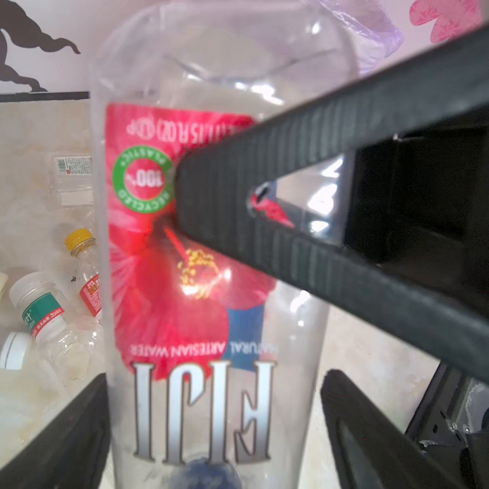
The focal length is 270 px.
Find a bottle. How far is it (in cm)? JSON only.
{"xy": [81, 243], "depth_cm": 31.9}
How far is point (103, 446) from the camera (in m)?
0.085
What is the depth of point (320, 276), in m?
0.053
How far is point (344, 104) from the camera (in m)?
0.045
